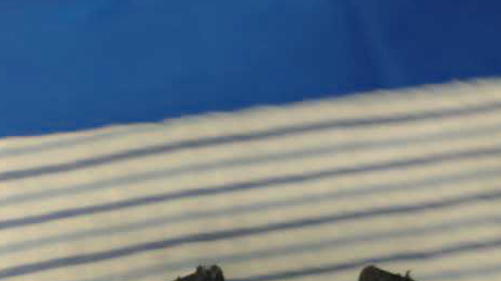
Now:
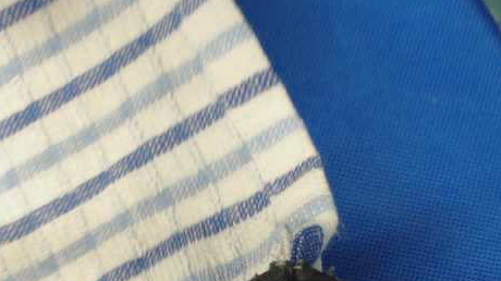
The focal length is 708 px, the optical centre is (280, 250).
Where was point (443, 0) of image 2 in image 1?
out of view
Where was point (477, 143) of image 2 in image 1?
out of view
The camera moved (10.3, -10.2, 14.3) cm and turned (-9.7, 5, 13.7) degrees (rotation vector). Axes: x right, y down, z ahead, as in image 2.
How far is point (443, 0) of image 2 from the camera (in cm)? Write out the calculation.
Match in image 1: out of view, so can't triangulate
Depth by eye ≈ 24.2 cm
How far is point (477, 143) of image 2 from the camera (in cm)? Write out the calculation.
Match in image 1: out of view, so can't triangulate
Depth by eye ≈ 22.5 cm
